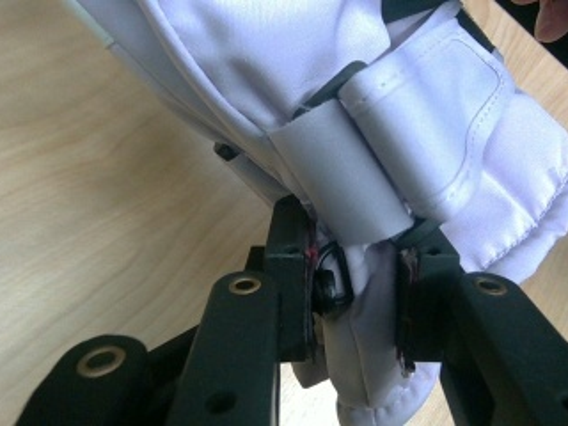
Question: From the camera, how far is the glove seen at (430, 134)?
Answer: 7.4 centimetres

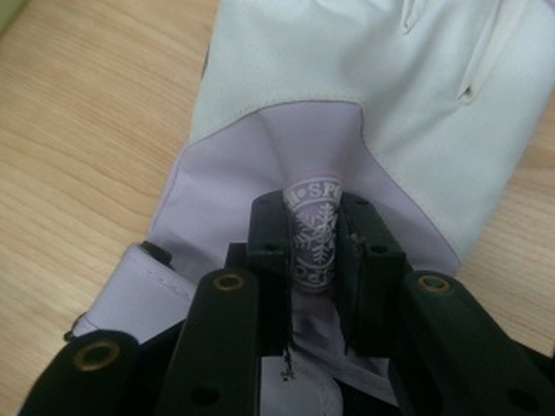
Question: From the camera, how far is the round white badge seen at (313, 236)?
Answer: 9.2 centimetres

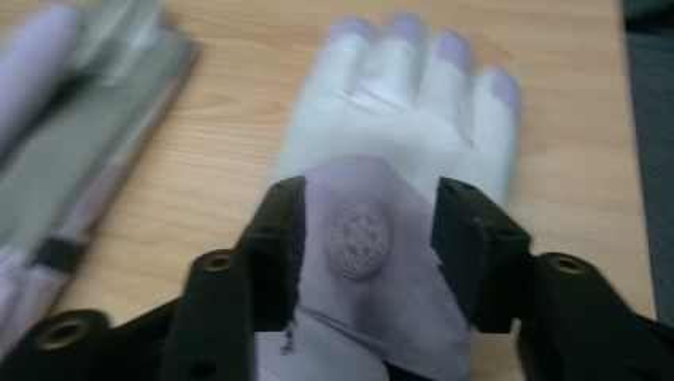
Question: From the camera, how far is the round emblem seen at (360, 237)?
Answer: 11.5 centimetres

